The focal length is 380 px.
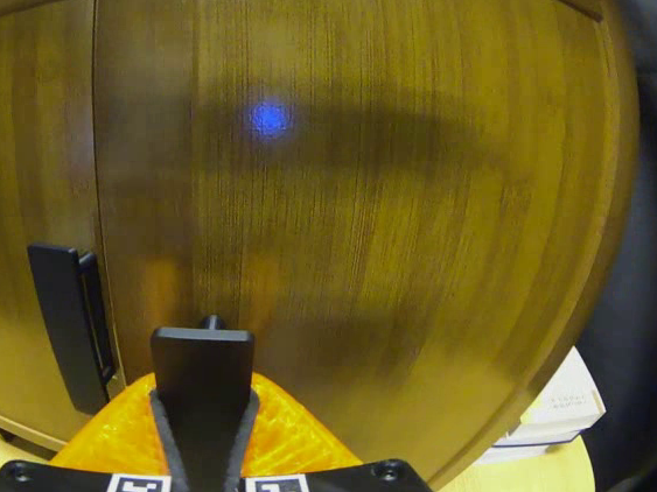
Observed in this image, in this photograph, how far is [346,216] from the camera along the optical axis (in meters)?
0.14

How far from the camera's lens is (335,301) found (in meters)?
0.16

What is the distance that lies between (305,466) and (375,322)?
90 millimetres

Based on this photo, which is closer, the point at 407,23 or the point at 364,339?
the point at 407,23

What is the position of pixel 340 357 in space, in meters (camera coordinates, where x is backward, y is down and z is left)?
(-0.170, 0.059, -0.008)

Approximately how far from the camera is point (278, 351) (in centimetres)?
16.4

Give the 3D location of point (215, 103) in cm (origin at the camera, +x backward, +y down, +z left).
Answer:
(-11.7, -5.7, 3.7)

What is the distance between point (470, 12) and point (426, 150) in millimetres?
68

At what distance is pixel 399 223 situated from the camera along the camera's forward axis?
5.72 inches

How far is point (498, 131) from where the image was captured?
13.4cm

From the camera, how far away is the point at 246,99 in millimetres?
119

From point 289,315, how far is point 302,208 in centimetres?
5.3

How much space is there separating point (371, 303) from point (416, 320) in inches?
1.01

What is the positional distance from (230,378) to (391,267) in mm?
79

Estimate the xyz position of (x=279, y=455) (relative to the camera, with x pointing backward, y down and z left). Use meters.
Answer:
(-0.086, 0.063, 0.008)

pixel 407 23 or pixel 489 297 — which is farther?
pixel 489 297

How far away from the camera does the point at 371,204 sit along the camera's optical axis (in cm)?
14.0

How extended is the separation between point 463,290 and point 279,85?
0.12 m

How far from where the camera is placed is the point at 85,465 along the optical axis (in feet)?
0.21

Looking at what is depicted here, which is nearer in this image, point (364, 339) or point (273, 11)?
point (273, 11)

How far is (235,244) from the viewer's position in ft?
0.46
